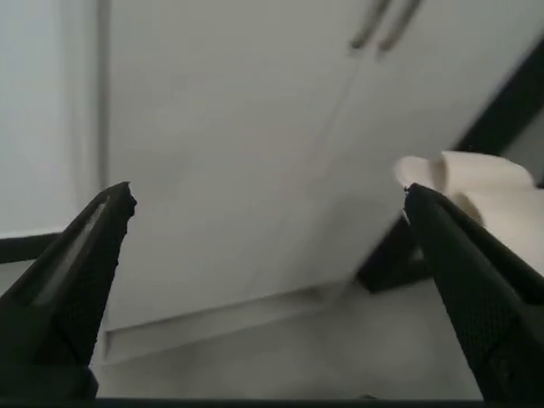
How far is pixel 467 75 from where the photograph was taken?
565mm

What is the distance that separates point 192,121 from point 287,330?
660mm

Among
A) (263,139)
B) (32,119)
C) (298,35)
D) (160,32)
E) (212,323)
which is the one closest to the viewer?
(160,32)

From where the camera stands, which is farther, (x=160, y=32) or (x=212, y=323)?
(x=212, y=323)

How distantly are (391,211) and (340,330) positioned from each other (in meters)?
0.372

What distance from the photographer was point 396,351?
97.3 cm

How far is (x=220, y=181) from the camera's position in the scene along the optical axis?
0.467 m

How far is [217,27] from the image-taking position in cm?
32.7

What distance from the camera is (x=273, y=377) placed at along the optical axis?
0.808 meters

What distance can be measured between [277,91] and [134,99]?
15.6cm

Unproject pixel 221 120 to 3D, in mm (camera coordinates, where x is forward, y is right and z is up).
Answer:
(400, -57, 91)

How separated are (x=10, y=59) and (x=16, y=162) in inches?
7.57

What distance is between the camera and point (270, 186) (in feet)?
1.710

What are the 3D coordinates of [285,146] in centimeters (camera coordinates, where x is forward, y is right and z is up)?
(47.7, 1.5, 7.3)

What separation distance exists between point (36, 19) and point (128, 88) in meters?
0.315

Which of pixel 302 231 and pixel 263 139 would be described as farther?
pixel 302 231

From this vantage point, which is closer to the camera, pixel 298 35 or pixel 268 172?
pixel 298 35

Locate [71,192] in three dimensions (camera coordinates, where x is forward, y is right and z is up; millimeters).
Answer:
(693, -397, 24)

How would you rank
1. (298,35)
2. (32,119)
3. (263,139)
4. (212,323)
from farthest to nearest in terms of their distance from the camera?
(212,323)
(32,119)
(263,139)
(298,35)

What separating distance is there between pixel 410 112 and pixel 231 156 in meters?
0.287

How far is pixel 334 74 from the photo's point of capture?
432mm

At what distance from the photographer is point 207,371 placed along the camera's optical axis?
2.503ft

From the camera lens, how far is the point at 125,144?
362 millimetres
